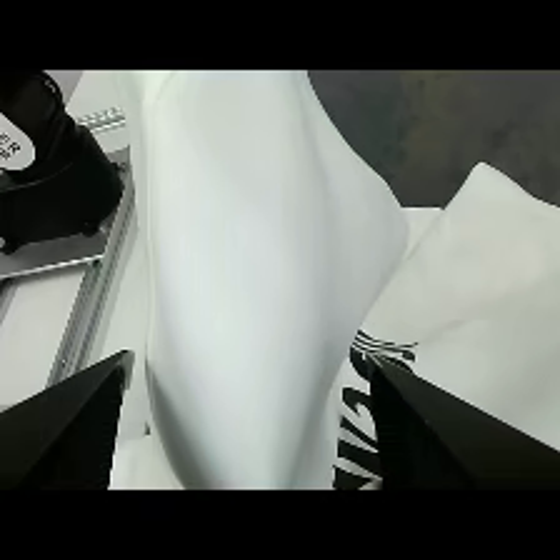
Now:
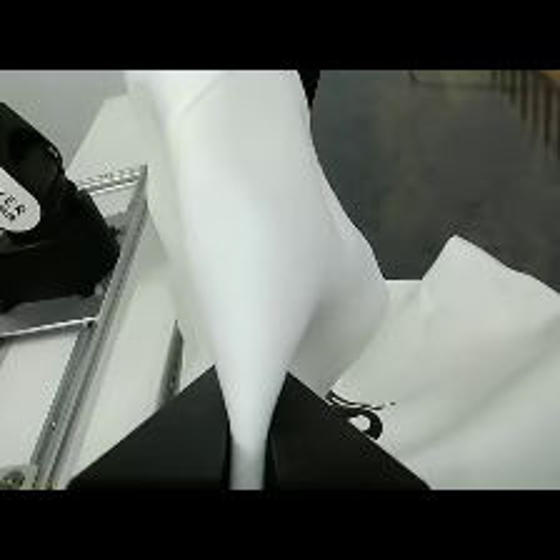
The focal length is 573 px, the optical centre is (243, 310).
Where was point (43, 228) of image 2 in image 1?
[40, 166]
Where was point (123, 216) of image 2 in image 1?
[123, 153]
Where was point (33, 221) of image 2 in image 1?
[28, 159]
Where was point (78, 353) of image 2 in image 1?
[86, 292]
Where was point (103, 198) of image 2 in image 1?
[103, 135]
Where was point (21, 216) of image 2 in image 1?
[15, 154]
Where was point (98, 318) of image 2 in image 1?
[104, 256]
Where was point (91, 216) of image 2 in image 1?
[91, 151]
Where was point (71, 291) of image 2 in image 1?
[74, 230]
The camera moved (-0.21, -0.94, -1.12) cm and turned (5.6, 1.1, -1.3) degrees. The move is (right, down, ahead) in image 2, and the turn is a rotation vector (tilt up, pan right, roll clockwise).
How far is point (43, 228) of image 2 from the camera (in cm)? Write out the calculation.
Match in image 1: (40, 166)
Lens distortion: small
Without the rotation = (40, 166) rotated by (-5.6, -1.1, 1.3) degrees = (34, 219)
Disparity in x = 34 - 43 = -9 px, too small to triangulate
Estimated depth: about 57.0 cm
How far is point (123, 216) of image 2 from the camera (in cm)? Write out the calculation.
Match in image 1: (123, 153)
Lens distortion: small
Without the rotation = (123, 153) rotated by (-5.6, -1.1, 1.3) degrees = (117, 209)
Disparity in y = 209 - 216 = -7 px, too small to triangulate
Estimated depth: about 76.1 cm
